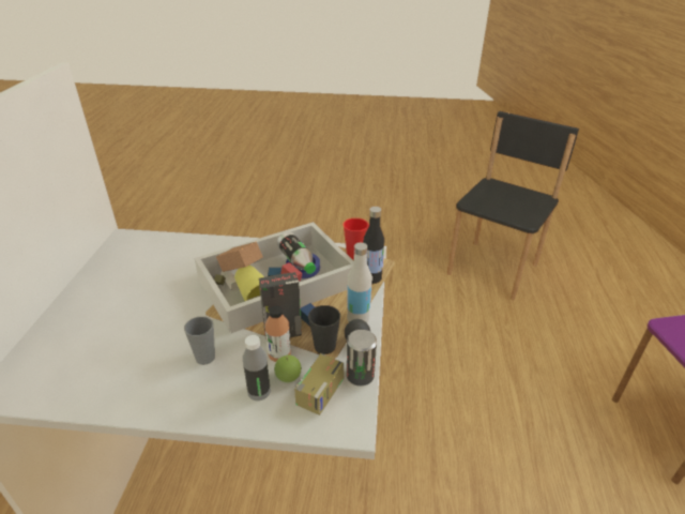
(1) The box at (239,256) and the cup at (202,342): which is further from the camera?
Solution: the box
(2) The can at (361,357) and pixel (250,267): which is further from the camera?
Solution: pixel (250,267)
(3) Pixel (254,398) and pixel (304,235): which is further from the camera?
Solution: pixel (304,235)
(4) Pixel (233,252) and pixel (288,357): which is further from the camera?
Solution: pixel (233,252)
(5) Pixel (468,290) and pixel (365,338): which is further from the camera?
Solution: pixel (468,290)
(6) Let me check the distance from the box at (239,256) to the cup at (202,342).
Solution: 0.3 meters
